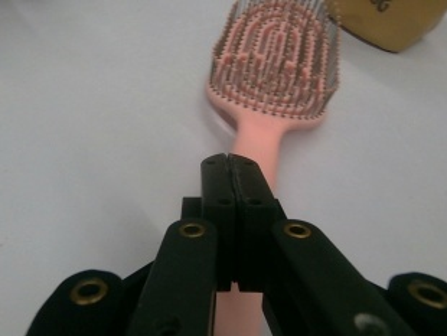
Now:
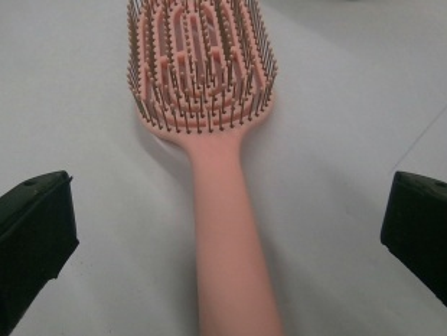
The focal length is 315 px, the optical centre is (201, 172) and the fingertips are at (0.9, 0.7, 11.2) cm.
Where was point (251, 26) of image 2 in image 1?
[326, 60]
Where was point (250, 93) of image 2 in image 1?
[306, 102]
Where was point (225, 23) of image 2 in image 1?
[306, 50]
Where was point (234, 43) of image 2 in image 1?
[307, 66]
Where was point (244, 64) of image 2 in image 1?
[310, 83]
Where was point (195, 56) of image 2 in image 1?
[271, 62]
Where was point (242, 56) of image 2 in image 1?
[310, 77]
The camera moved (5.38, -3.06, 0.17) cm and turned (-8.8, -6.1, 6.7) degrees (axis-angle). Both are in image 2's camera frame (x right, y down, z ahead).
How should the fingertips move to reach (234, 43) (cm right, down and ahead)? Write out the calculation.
In image 1: (307, 66)
Lens distortion: small
Corrected for the turn = (307, 66) rotated by (8.8, 6.1, -6.7) degrees = (337, -13)
Disparity in x = 337 - 234 = 103 px
Pixels from centre = 337 - 201 = 136 px
Depth = (focal length * move right - pixels from centre * move ahead) / disparity = (315 * 5.38 - 136 * 0.17) / 103 = (1694.7 - 23.12) / 103 = 1671.58 / 103 = 16.2 cm
Right of the camera = (x - centre x) * depth / focal length = (234 - 201) * 16.2 / 315 = 1.7 cm
Down from the camera = (y - centre y) * depth / focal length = (43 - 172) * 16.2 / 315 = -6.6 cm
Offset = (right, down, depth) - fingertips = (1.7, -6.6, 16.2) - (0.9, 0.7, 11.2) = (0.8, -7.3, 5.0) cm
Is that point where the fingertips would close? no
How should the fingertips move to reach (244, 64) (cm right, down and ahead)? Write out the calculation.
In image 1: (310, 83)
Lens distortion: small
Corrected for the turn = (310, 83) rotated by (8.8, 6.1, -6.7) degrees = (342, 7)
Disparity in x = 342 - 244 = 98 px
Pixels from centre = 342 - 201 = 141 px
Depth = (focal length * move right - pixels from centre * move ahead) / disparity = (315 * 5.38 - 141 * 0.17) / 98 = (1694.7 - 23.97) / 98 = 1670.73 / 98 = 17.0 cm
Right of the camera = (x - centre x) * depth / focal length = (244 - 201) * 17.0 / 315 = 2.3 cm
Down from the camera = (y - centre y) * depth / focal length = (64 - 172) * 17.0 / 315 = -5.8 cm
Offset = (right, down, depth) - fingertips = (2.3, -5.8, 17.0) - (0.9, 0.7, 11.2) = (1.4, -6.5, 5.8) cm
Is that point where the fingertips would close? no
